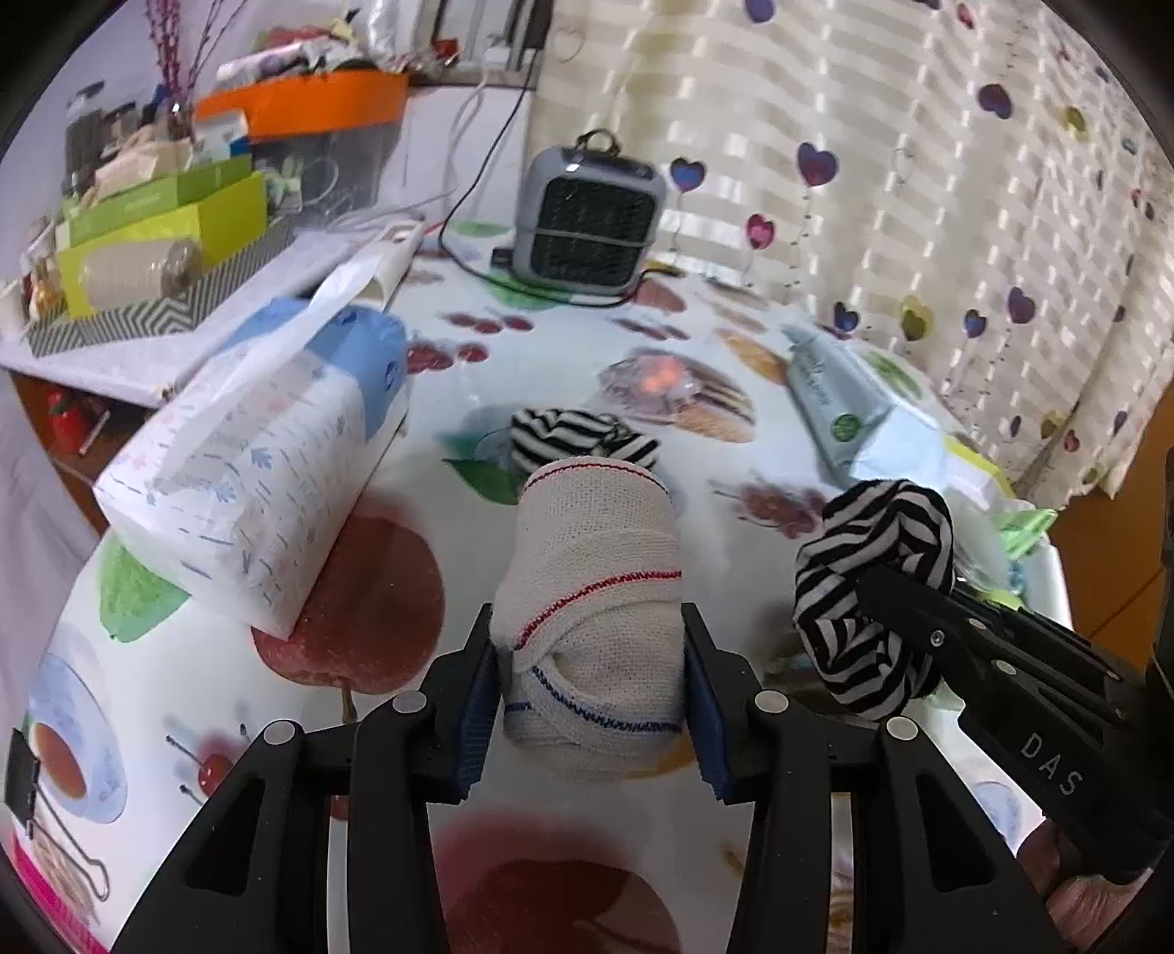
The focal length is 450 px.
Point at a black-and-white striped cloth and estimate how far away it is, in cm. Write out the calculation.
Location: (548, 435)
Endpoints: (512, 442), (648, 435)
Size in the image = √((648 − 512)² + (442 − 435)²) = 136 px
Real size ≈ 6.6 cm
Depth = focal length × real size / size in the image = 450 × 6.6 / 136 = 21.8 cm
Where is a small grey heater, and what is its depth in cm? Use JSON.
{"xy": [588, 207], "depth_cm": 30.9}
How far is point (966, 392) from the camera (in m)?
0.59
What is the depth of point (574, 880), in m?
0.11
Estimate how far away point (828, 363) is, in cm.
30.4
